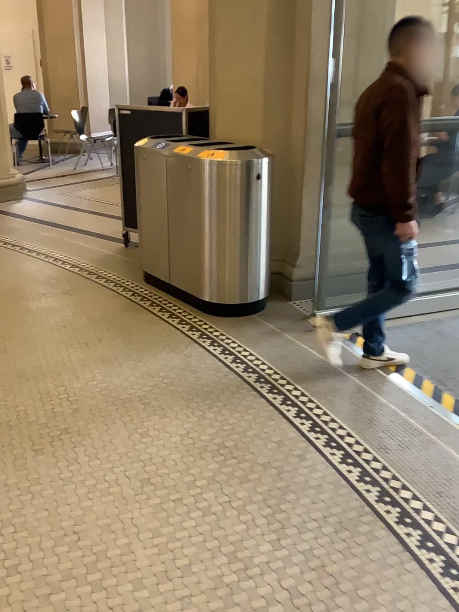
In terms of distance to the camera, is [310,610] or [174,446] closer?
[310,610]

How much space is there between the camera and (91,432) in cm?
274

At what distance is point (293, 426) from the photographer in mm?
2797

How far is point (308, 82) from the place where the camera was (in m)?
3.89

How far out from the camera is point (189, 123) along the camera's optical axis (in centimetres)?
472

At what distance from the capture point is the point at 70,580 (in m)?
1.96

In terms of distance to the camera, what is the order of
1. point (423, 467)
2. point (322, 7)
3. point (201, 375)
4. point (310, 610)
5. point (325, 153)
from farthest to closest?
point (325, 153)
point (322, 7)
point (201, 375)
point (423, 467)
point (310, 610)

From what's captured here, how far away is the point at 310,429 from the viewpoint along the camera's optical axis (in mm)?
2777

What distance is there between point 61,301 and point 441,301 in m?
2.51

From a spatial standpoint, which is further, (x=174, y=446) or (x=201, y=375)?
(x=201, y=375)

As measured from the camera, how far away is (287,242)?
4317 mm

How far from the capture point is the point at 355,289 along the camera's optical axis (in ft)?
14.4

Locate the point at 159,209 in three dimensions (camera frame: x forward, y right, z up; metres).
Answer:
(4.10, -0.46, 0.63)

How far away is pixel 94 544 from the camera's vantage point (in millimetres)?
2106

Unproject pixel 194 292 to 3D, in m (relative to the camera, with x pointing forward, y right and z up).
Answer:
(4.04, -0.22, 0.09)

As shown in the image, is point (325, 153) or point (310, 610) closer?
point (310, 610)

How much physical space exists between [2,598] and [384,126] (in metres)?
2.33

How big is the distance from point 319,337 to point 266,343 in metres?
0.31

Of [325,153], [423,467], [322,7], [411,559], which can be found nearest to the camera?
[411,559]

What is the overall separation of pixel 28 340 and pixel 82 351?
1.23 feet

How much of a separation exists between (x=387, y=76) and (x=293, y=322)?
159 cm

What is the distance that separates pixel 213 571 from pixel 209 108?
3.41 metres

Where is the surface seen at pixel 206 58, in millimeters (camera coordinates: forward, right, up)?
(4428, -159, 1747)
